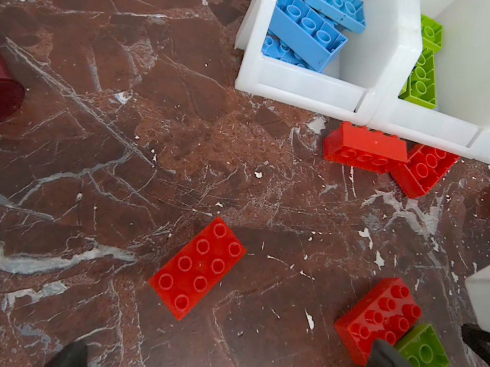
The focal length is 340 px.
Prompt: If this photo were mirrored horizontally, which would appear on the left, the lime green lego seen at (420, 87) or the blue lego seen at (296, 25)?
Response: the lime green lego

Prompt: If the blue lego seen at (296, 25) were moved halfway toward the lime green lego seen at (420, 87), would it then be left of the lime green lego seen at (420, 87) in the camera's view?
Response: yes

Prompt: Is the gripper's right side, from the camera's view, the side facing the lime green studded plastic brick seen at (420, 347)?
Response: yes

Prompt: To put the lime green studded plastic brick seen at (420, 347) at the image centre by turning the camera, should the camera turn right or left?
Response: right

Prompt: If you rotated this photo by 180 degrees, would the blue lego seen at (296, 25) be the higher of the two, compared with the lime green studded plastic brick seen at (420, 347)?
Response: no

